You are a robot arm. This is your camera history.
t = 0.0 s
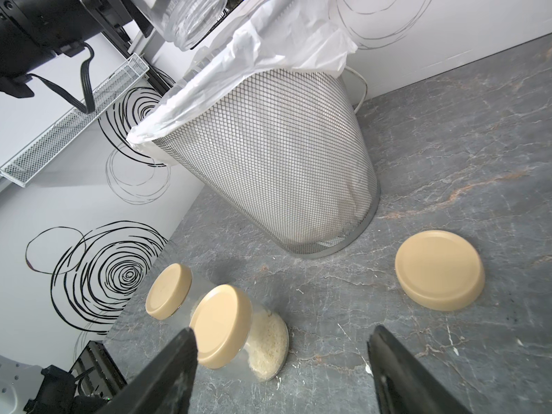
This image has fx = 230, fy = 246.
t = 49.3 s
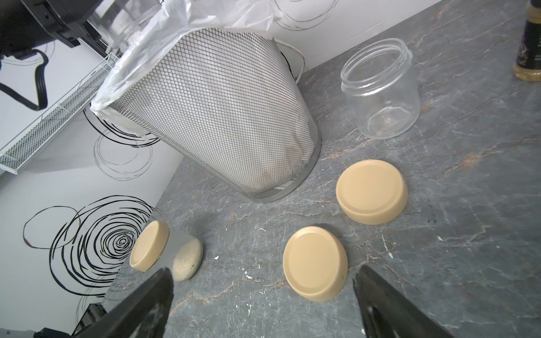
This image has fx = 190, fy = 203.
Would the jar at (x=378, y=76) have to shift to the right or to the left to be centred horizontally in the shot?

left

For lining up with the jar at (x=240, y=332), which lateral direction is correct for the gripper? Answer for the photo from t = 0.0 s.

left

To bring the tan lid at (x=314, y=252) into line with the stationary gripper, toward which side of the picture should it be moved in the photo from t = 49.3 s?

left

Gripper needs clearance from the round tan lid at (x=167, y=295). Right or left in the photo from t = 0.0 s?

right

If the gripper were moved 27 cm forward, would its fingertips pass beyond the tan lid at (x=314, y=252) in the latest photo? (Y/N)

Y

